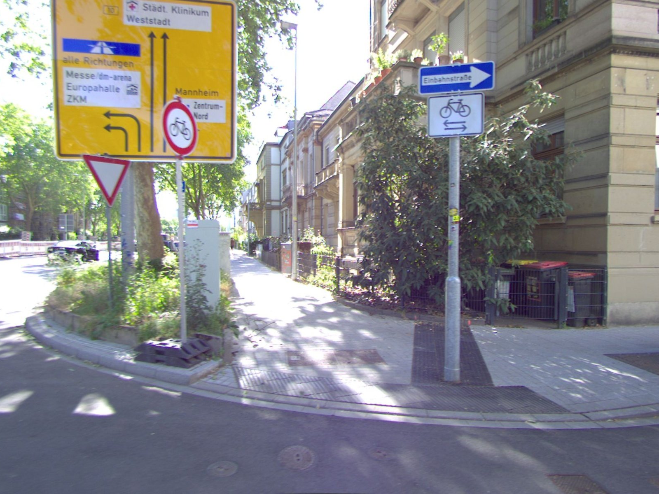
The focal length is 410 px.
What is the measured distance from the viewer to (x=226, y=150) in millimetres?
7870

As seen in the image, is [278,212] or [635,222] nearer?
[635,222]

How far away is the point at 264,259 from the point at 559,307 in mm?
19903

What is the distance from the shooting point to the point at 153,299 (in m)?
6.52

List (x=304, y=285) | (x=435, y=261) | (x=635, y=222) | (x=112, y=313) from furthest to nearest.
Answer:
(x=304, y=285) > (x=635, y=222) > (x=435, y=261) > (x=112, y=313)

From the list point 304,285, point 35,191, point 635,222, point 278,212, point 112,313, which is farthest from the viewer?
point 35,191

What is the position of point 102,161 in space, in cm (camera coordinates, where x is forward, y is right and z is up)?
(619, -347, 126)

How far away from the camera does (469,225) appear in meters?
7.23

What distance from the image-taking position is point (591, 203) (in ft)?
24.7

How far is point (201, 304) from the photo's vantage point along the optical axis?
5999 millimetres

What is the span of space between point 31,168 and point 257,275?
5813 centimetres

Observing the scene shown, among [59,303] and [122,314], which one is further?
[59,303]

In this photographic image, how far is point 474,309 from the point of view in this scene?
26.7 ft

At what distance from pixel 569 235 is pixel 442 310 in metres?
4.91

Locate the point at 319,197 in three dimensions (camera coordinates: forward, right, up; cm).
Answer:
(2888, -71, 339)

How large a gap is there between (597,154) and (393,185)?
372 cm

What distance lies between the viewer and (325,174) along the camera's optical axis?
75.6 ft

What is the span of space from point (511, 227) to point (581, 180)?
6.83ft

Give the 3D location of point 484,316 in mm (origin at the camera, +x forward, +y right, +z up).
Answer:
(7426, 2822, -1221)

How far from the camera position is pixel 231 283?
12581 millimetres

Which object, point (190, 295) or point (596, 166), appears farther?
point (596, 166)

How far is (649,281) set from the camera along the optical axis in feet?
24.0

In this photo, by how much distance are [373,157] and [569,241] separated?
433 centimetres
